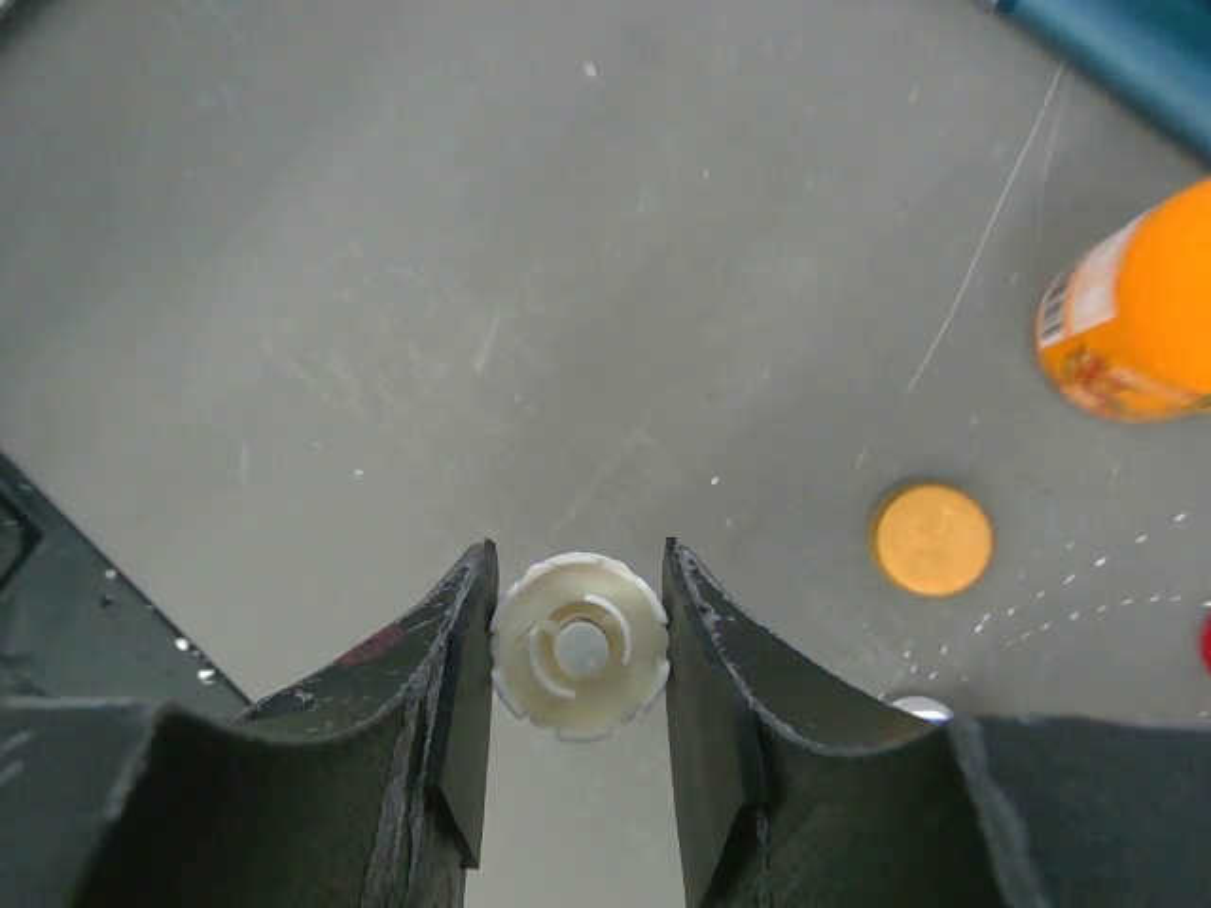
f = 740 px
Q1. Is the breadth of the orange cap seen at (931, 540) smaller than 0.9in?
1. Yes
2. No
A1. 2. No

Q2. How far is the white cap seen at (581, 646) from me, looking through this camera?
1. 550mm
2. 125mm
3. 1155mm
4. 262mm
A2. 2. 125mm

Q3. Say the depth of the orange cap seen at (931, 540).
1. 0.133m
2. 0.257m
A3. 2. 0.257m

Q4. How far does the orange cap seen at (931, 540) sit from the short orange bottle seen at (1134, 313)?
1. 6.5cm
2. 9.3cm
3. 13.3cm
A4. 2. 9.3cm

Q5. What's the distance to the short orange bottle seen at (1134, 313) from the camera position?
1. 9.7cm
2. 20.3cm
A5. 2. 20.3cm

